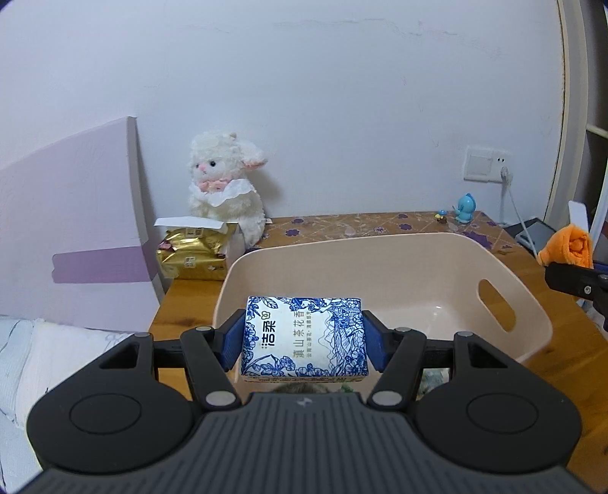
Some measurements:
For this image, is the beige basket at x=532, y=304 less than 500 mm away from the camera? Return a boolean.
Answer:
true
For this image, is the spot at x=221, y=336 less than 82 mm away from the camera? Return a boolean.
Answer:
false
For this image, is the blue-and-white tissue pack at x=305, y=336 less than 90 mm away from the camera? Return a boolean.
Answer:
false
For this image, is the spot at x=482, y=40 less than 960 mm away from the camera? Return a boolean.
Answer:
true
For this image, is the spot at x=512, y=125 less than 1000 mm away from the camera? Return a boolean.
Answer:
true
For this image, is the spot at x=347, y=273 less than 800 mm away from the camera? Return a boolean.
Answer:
true
